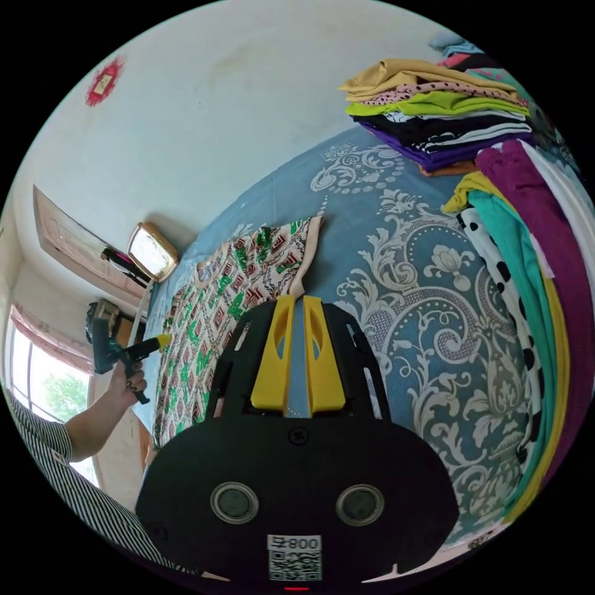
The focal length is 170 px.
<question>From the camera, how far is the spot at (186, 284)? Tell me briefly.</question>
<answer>The spot at (186, 284) sits about 30.2 inches away.</answer>
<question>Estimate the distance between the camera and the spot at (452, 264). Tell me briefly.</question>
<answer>The depth is 7.1 inches.</answer>
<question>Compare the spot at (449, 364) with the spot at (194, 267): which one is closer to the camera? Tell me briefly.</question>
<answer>The spot at (449, 364) is nearer.</answer>
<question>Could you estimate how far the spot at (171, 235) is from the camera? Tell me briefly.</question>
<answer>I'd estimate 41.6 inches.</answer>
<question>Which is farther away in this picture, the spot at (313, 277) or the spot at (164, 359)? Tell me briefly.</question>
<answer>The spot at (164, 359) is the more distant one.</answer>
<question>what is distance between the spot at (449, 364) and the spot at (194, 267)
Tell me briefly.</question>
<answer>roughly 40.8 inches</answer>
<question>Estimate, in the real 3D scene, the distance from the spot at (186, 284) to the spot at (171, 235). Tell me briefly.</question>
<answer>25.8 inches</answer>
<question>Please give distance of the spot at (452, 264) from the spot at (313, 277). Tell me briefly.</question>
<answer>Roughly 9.1 inches.</answer>
